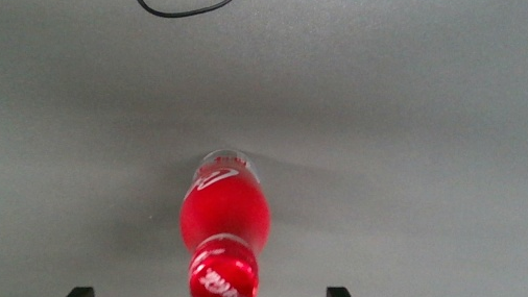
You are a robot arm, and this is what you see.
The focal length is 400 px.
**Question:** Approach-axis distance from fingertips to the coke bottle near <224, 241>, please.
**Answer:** 1.1 centimeters in the pointing direction.

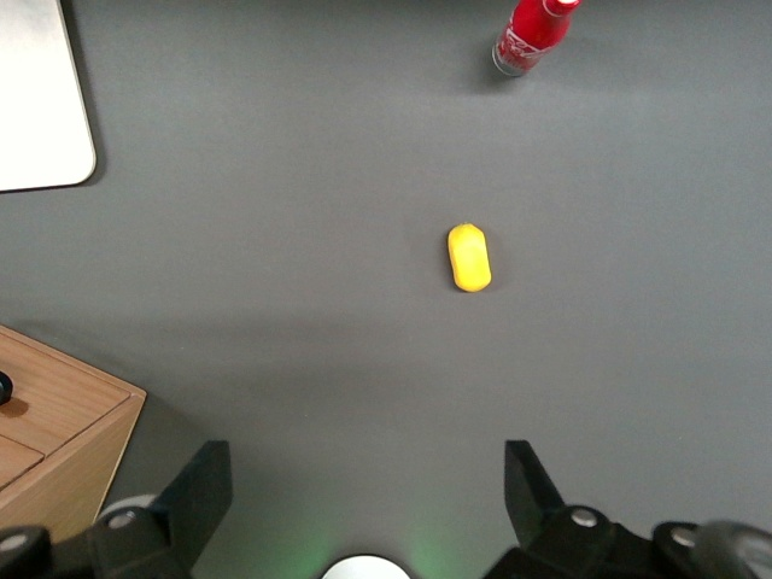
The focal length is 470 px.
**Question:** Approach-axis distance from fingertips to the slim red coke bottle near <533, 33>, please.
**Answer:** 28.3 centimeters in the pointing direction.

